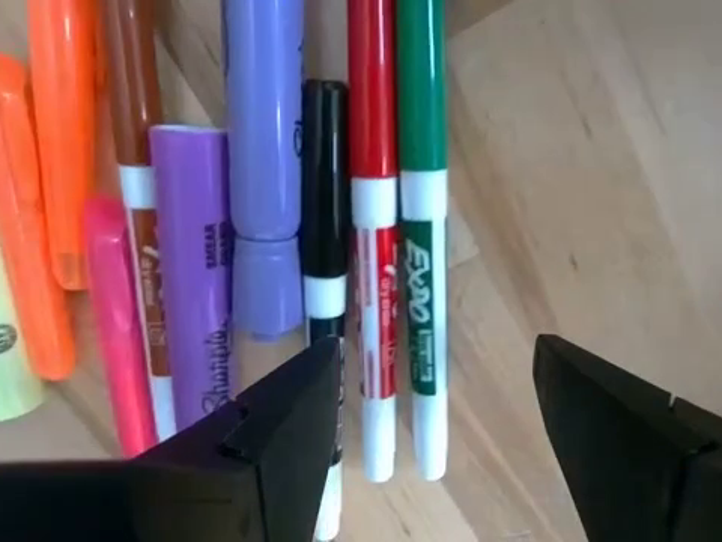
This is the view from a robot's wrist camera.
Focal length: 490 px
[request] gripper has to go left to reach the red marker at [372, 211]? Yes or no?
[reply] Yes
[request] Teleop check: in the wrist view, should I jog up or down to line up with the red marker at [372, 211], and how far in cm?
[reply] Up by 2.8cm
[request] What's the spacing between the jaw tips and the black marker at [321, 211] in cm?
[reply] Approx. 4.7cm
[request] Is the green marker at [420, 211] inside 2cm of the manipulator's finger tips? Yes or no?
[reply] No
